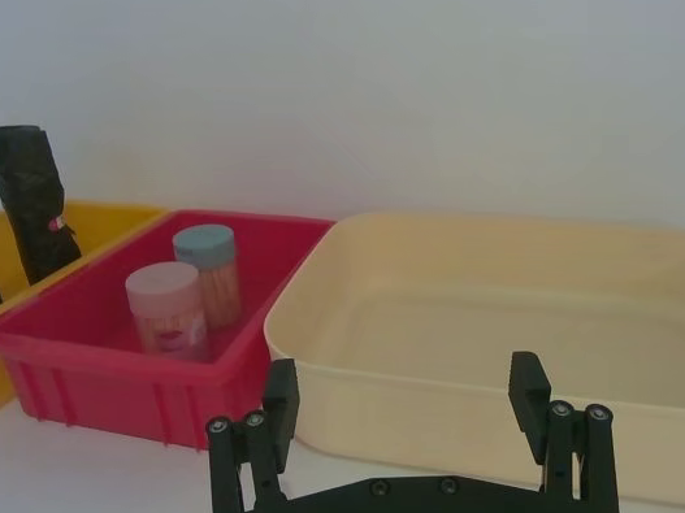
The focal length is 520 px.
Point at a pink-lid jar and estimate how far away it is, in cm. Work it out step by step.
Location: (164, 288)
Endpoints: (135, 318), (203, 308)
Span in pixels = sqrt((203 - 135)**2 + (318 - 308)**2) = 69 px
Real span ~ 4.6 cm
Depth = focal length * real span / span in pixels = 520 * 4.6 / 69 = 34.7 cm
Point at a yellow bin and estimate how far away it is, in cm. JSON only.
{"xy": [103, 226], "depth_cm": 54.4}
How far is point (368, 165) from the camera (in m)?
0.531
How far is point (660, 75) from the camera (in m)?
0.441
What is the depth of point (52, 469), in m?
0.314
